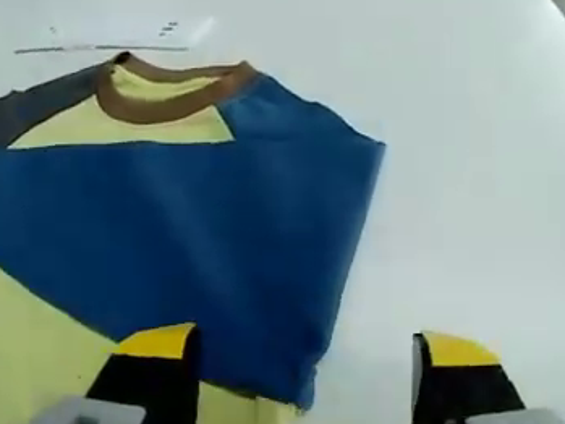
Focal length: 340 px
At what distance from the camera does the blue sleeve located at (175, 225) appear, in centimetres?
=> 17.5
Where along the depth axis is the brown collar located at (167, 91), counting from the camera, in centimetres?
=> 23.2
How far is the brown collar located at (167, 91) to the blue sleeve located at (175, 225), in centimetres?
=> 11.5
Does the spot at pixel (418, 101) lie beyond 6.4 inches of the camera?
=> yes
